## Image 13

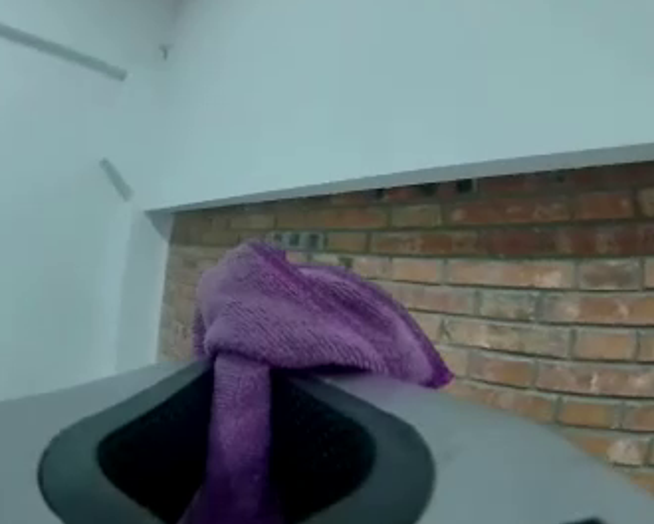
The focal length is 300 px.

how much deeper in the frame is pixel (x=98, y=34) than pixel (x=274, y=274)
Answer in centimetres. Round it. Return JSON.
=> {"value_cm": 84}
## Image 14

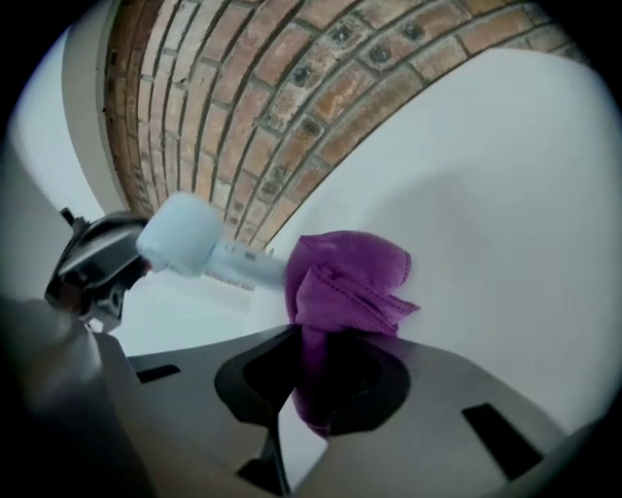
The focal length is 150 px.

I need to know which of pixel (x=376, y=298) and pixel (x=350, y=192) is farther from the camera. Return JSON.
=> {"value": "pixel (x=350, y=192)"}
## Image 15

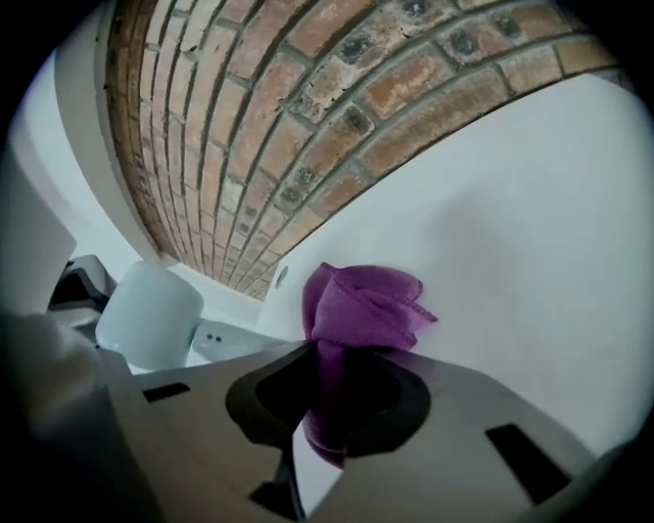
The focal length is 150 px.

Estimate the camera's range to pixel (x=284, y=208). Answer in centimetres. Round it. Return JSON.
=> {"value_cm": 32}
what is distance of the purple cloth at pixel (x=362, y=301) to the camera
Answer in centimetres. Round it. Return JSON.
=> {"value_cm": 10}
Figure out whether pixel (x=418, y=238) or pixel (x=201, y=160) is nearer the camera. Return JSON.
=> {"value": "pixel (x=418, y=238)"}
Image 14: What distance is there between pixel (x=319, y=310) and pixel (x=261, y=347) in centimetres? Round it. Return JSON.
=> {"value_cm": 4}
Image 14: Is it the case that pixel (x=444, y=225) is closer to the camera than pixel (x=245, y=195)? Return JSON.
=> {"value": true}
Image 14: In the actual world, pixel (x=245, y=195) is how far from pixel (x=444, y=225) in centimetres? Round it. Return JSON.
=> {"value_cm": 42}
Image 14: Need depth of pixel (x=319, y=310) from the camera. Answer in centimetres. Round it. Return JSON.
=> {"value_cm": 9}
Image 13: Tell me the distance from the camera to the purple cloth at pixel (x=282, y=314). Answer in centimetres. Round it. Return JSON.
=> {"value_cm": 10}
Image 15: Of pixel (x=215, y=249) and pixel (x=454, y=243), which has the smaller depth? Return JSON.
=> {"value": "pixel (x=454, y=243)"}
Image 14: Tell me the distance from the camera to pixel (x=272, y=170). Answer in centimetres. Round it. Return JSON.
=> {"value_cm": 31}
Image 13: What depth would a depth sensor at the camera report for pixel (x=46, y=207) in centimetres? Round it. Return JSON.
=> {"value_cm": 89}
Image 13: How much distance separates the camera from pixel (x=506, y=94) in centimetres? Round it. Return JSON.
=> {"value_cm": 44}
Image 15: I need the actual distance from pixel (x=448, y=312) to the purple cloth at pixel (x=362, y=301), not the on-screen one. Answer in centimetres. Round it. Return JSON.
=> {"value_cm": 7}
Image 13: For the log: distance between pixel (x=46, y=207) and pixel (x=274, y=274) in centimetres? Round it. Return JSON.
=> {"value_cm": 141}
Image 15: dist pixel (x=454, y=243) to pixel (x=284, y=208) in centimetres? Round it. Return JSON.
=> {"value_cm": 31}
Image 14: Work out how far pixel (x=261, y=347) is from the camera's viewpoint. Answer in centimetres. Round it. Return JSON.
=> {"value_cm": 7}
